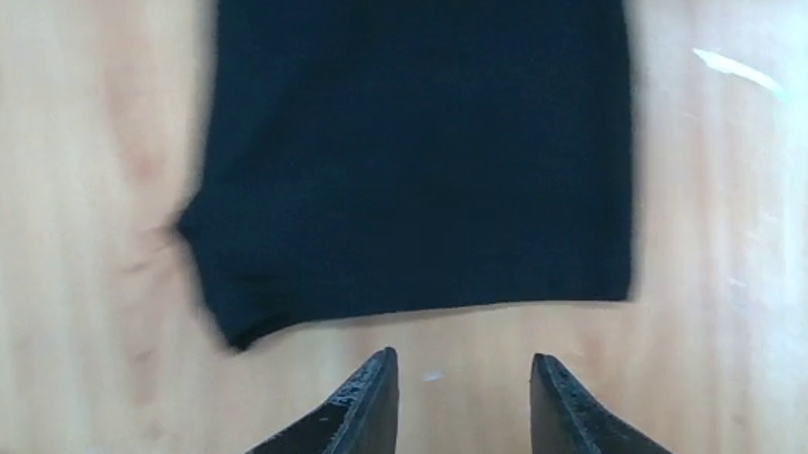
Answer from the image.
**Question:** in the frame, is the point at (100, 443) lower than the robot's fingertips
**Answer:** yes

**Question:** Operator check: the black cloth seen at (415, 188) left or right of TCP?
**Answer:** left

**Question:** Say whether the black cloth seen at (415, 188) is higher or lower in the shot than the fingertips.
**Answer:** higher

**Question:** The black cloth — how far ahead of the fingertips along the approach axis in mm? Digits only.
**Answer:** 114

